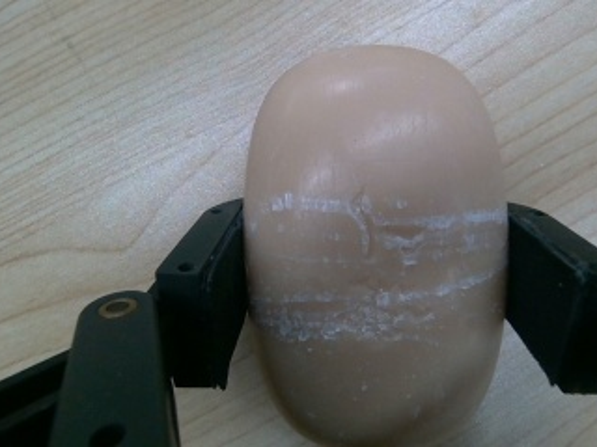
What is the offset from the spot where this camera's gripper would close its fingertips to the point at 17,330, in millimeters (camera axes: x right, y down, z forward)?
(-95, 22, 3)

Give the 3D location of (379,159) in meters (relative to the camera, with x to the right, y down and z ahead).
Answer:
(0.014, -0.011, 0.068)

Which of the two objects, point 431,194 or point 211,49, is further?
point 211,49

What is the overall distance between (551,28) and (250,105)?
7.9 centimetres

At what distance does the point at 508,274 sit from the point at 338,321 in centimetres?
3.9

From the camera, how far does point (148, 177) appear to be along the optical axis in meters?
0.109

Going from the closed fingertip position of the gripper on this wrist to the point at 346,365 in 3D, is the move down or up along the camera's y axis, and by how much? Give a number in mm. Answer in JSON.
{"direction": "down", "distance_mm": 18}

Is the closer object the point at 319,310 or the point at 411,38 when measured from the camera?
the point at 319,310

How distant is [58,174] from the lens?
11.1cm

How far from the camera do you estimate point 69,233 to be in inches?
4.41

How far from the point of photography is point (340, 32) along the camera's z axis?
101 mm

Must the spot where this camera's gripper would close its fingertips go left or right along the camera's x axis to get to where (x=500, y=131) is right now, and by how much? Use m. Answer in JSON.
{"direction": "right", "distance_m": 0.034}

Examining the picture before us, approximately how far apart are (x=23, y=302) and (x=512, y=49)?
0.145 metres

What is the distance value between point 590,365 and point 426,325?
3.0 centimetres

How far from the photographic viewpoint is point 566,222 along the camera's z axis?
0.101 m

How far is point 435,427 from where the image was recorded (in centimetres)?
7.7

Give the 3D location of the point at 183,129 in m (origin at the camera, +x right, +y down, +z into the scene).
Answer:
(-0.029, -0.024, 0.107)

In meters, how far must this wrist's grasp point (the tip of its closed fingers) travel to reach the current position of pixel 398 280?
0.044

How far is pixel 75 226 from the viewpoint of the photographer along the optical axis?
11.2 cm

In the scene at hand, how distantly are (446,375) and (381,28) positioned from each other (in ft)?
0.271

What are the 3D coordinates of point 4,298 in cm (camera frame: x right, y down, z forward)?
(-7.9, 2.0, 11.5)

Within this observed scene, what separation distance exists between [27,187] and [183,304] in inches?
2.76

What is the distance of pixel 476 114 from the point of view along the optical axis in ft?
0.243

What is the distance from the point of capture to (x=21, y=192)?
112mm
